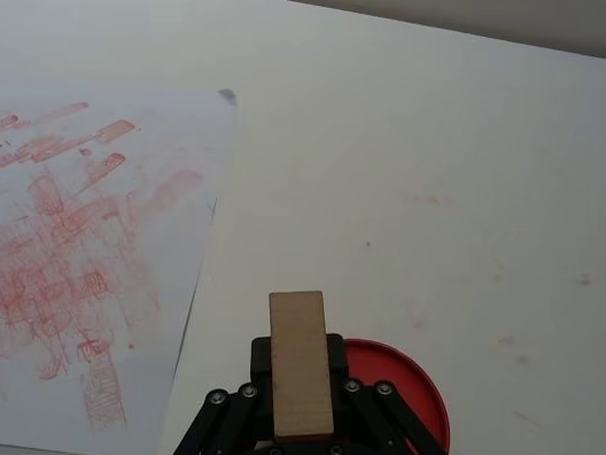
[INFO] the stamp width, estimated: 1.8 cm
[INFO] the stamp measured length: 4.5 cm
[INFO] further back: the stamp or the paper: the paper
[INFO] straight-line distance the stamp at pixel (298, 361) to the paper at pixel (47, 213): 14.8 cm
